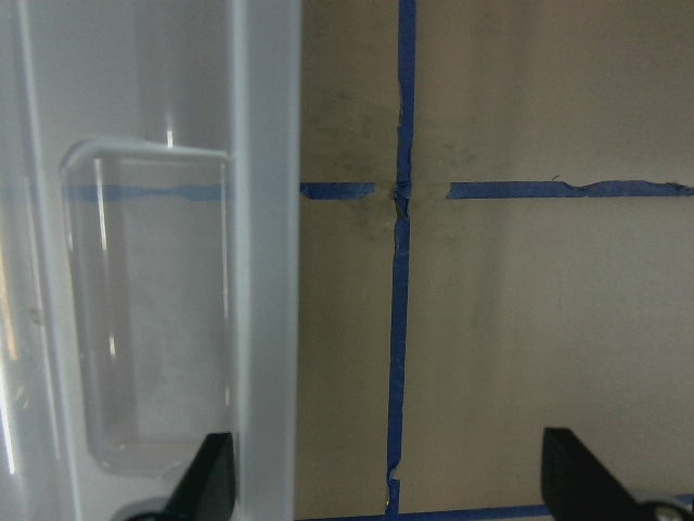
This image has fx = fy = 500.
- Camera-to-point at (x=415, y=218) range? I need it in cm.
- Depth: 31.3cm.
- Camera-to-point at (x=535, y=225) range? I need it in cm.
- Depth: 32.0cm.
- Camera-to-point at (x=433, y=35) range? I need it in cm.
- Depth: 28.7cm.
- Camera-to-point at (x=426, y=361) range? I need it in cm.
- Depth: 33.8cm.
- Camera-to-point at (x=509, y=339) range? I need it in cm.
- Depth: 33.9cm.
